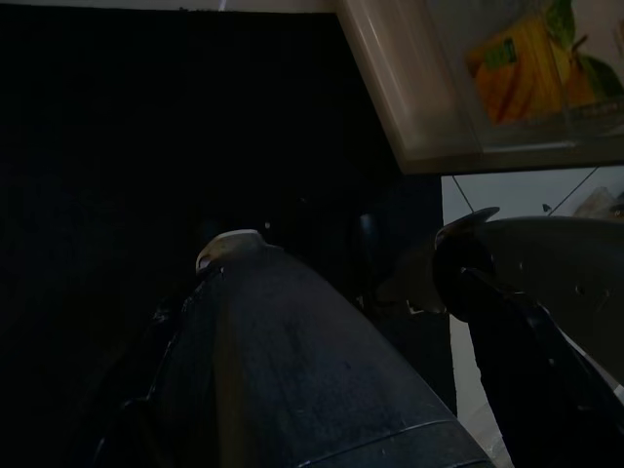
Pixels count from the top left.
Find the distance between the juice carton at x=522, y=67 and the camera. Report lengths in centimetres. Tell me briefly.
Seen from the camera, the juice carton at x=522, y=67 lies at a depth of 31.8 centimetres.

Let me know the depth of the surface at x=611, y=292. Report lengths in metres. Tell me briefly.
The depth of the surface at x=611, y=292 is 0.187 metres.

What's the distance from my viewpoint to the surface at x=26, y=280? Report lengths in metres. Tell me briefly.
The z-distance from the camera to the surface at x=26, y=280 is 0.513 metres.

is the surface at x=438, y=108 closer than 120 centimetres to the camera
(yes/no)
Yes.

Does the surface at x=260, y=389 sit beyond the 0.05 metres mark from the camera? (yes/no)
Yes.

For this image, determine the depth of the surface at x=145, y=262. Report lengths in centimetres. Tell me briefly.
The depth of the surface at x=145, y=262 is 56.1 centimetres.

